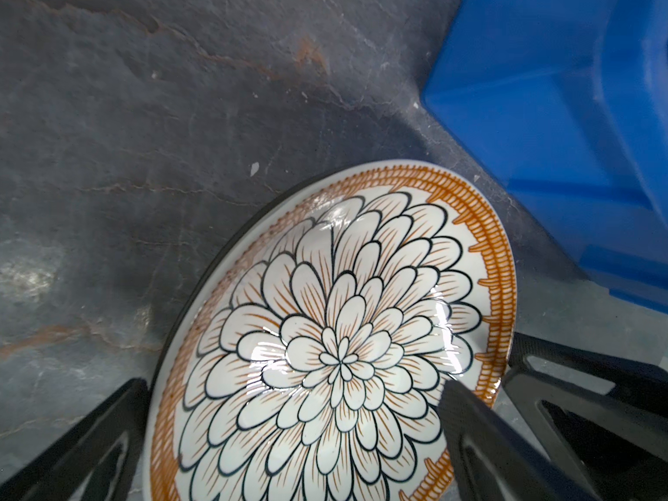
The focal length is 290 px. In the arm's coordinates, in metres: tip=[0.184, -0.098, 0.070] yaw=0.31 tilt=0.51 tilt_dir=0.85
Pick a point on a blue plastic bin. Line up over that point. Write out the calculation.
Blue plastic bin: at (551, 89)
Going straight down, the gripper lands at: (251, 336)
Error right in the picture ≈ 0.110 m
Error up in the picture ≈ 0.096 m
Picture right, in the arm's axes = (cos(yaw), sin(yaw)) = (cos(0.31), sin(0.31)) = (0.952, 0.305)
Picture up, in the arm's axes = (-sin(yaw), cos(yaw)) = (-0.305, 0.952)
Move = error right × picture right + error up × picture up = 0.110 × (0.952, 0.305) + 0.096 × (-0.305, 0.952) = (0.075, 0.125) m
New position = tip + move = (0.184, -0.098) + (0.075, 0.125) = (0.259, 0.027) m
Distance to move = √(0.075² + 0.125²) = 0.146 m
Lined up already (within 0.02 m)? 0.146 ≥ 0.02, so no
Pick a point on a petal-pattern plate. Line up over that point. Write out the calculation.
Petal-pattern plate: at (354, 304)
Going straight down, the gripper lands at: (251, 336)
Error right in the picture ≈ 0.065 m
Error up in the picture ≈ -0.003 m
Picture right, in the arm's axes = (cos(yaw), sin(yaw)) = (cos(0.31), sin(0.31)) = (0.952, 0.305)
Picture up, in the arm's axes = (-sin(yaw), cos(yaw)) = (-0.305, 0.952)
Move = error right × picture right + error up × picture up = 0.065 × (0.952, 0.305) + (-0.003) × (-0.305, 0.952) = (0.063, 0.017) m
New position = tip + move = (0.184, -0.098) + (0.063, 0.017) = (0.247, -0.081) m
Distance to move = √(0.063² + 0.017²) = 0.065 m
Lined up already (within 0.02 m)? 0.065 ≥ 0.02, so no
